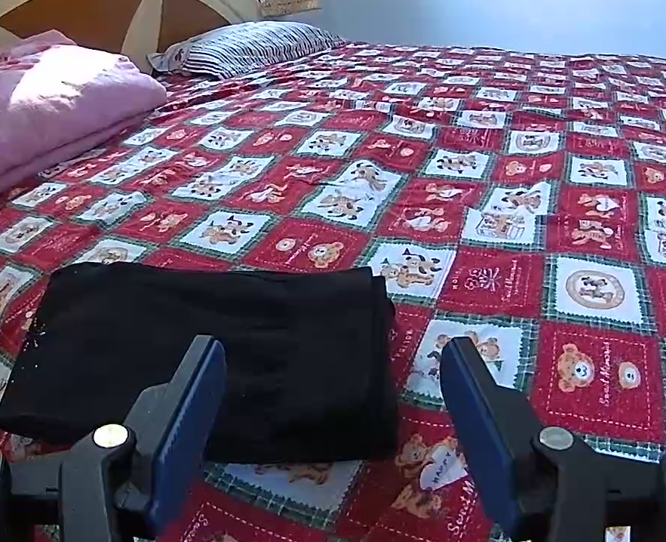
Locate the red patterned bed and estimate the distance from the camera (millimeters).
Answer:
(588, 232), 412 millimeters

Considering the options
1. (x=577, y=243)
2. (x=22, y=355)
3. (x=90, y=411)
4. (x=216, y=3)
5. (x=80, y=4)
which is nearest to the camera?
(x=90, y=411)

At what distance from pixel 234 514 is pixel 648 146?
68.5 centimetres

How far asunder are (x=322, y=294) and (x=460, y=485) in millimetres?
151

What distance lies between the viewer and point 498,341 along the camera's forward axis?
31.7 centimetres

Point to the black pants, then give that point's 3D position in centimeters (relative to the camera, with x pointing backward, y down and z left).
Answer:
[294,358], at (-27.7, 5.3, 2.3)

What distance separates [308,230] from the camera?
464 mm

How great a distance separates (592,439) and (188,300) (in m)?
0.284

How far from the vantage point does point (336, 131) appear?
2.262 ft

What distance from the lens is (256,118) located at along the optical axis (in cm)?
81.1

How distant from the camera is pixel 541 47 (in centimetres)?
194.6

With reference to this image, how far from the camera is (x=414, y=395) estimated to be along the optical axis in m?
0.291

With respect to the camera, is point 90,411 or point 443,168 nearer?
point 90,411

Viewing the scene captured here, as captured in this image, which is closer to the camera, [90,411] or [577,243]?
[90,411]

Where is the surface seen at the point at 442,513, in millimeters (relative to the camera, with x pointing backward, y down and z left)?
(-219, 130, -58)

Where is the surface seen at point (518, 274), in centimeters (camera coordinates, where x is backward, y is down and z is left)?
(-37.8, 0.5, -15.9)

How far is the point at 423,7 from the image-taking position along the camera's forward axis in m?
2.086

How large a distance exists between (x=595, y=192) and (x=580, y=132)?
0.674ft

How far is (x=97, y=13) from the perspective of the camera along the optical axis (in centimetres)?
107.7
